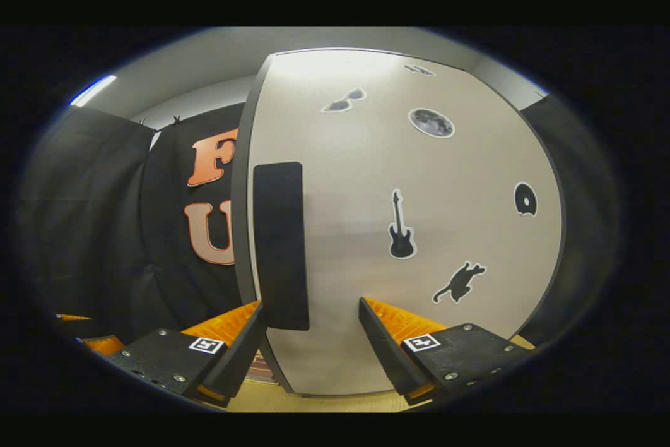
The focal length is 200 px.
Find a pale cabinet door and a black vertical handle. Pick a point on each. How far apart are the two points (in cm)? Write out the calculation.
Pale cabinet door: pixel (411, 245), depth: about 14.1 cm
Black vertical handle: pixel (281, 245), depth: about 12.7 cm
Offset across the image: about 9.6 cm
Depth offset = 14.1 - 12.7 = 1.4 cm
Straight-line distance = sqrt(offset across the image^2 + depth offset^2) = sqrt(9.6^2 + 1.4^2) = 9.7 cm
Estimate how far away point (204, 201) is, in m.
0.64
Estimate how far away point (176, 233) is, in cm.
62.8
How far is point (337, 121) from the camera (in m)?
0.15
